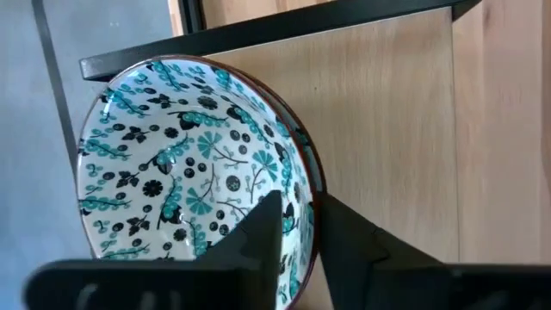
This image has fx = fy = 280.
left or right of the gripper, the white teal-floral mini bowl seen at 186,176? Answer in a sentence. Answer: Measured against the claw, the white teal-floral mini bowl seen at 186,176 lies left.
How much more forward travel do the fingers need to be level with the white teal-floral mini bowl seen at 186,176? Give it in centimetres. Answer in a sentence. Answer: In the gripper's forward direction, the gap from the tips to the white teal-floral mini bowl seen at 186,176 measures 4.1 cm.
